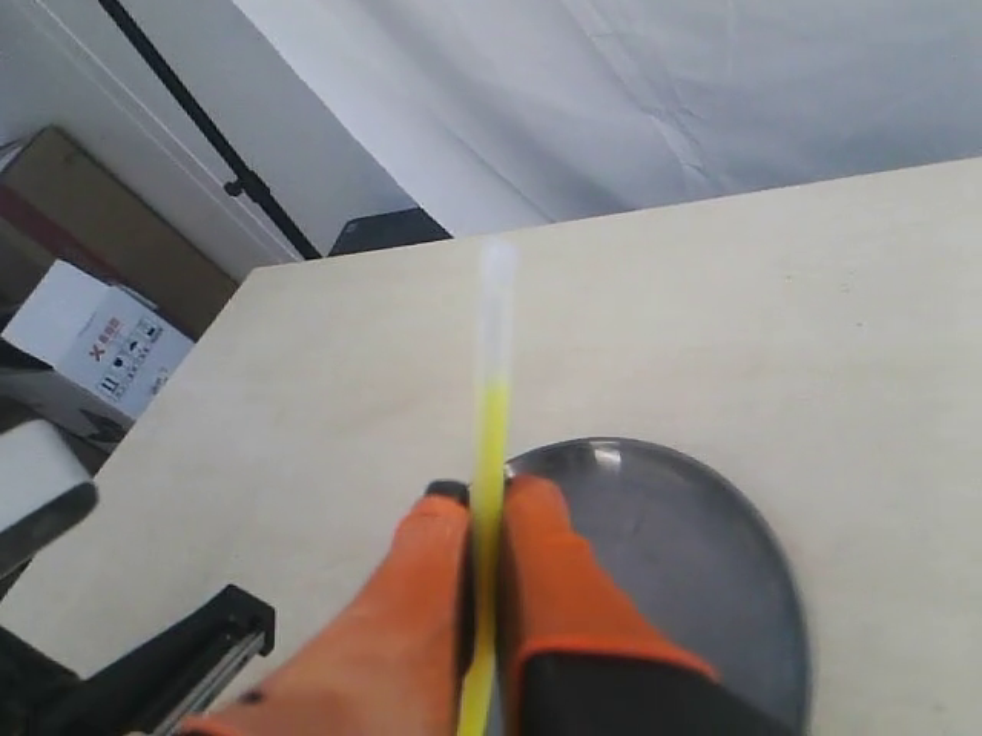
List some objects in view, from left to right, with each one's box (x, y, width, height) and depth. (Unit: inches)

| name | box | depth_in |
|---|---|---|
| brown cardboard box | [0, 127, 236, 212] | 61.1 |
| white cardboard box | [0, 261, 193, 188] | 54.0 |
| white curtain | [235, 0, 747, 235] | 30.7 |
| dark gray plate | [508, 439, 302, 294] | 15.4 |

